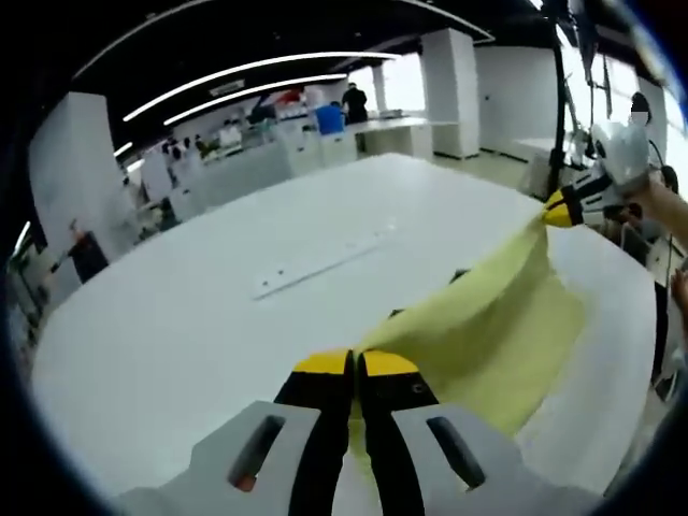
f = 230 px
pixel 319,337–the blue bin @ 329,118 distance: 2.43 m
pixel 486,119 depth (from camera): 3.39 m
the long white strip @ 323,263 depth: 0.39 m
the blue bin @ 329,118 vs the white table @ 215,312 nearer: the white table
